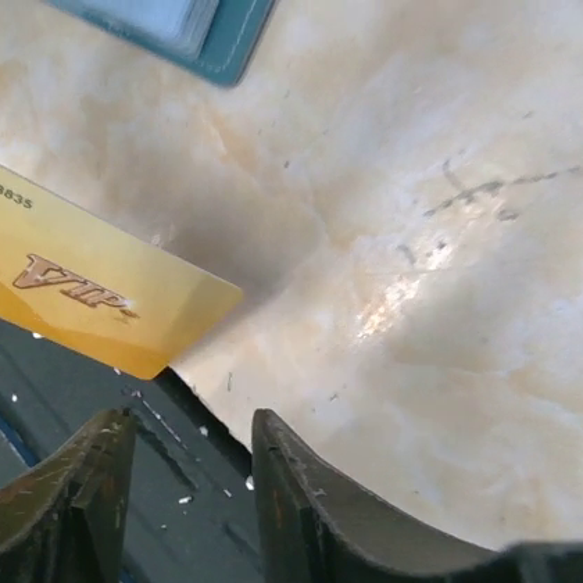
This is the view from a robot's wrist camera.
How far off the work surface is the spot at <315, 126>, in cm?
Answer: 0.0
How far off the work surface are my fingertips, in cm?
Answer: 3.1
